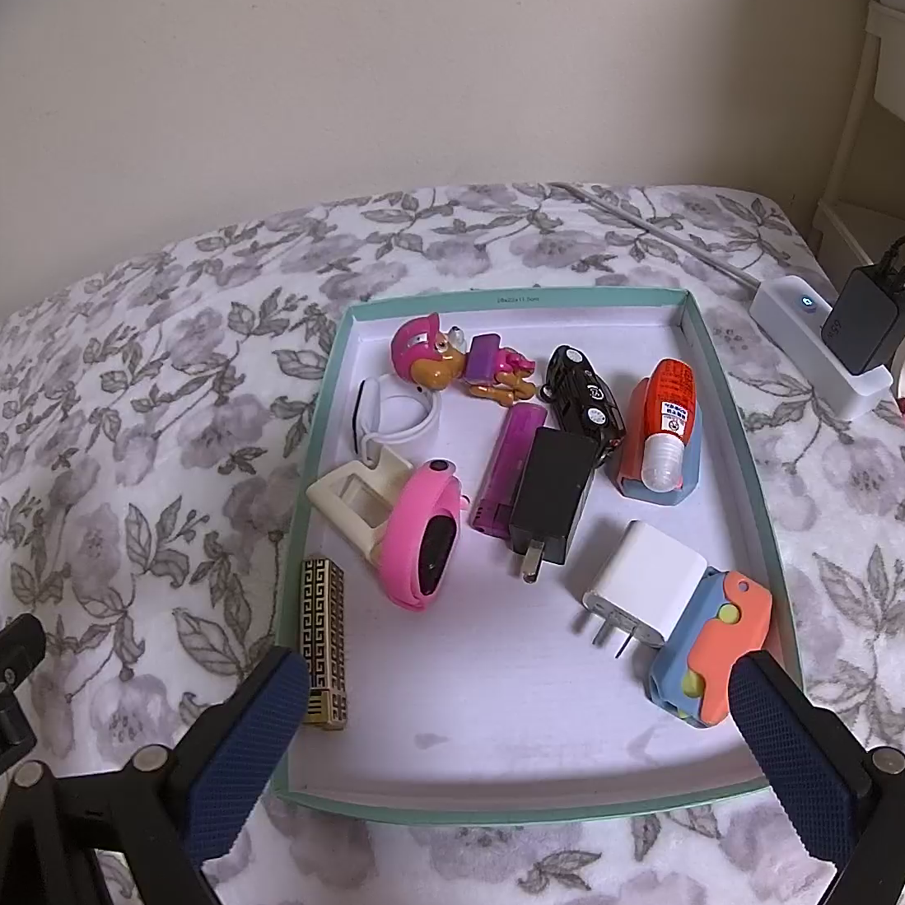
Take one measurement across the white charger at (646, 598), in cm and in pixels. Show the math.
True size ≈ 4.0 cm
Endpoints: (601, 572), (679, 617)
Apparent size = √((679 − 601)² + (617 − 572)²) = 90 px
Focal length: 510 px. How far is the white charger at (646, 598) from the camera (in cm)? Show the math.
Distance = focal length × true size ÷ apparent size = 510 × 4.0 ÷ 90 = 22.7 cm
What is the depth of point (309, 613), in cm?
22.0
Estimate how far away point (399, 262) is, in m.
0.379
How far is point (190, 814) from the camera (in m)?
0.055
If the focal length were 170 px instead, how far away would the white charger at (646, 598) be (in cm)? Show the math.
Distance = focal length × true size ÷ apparent size = 170 × 4.0 ÷ 90 = 7.6 cm
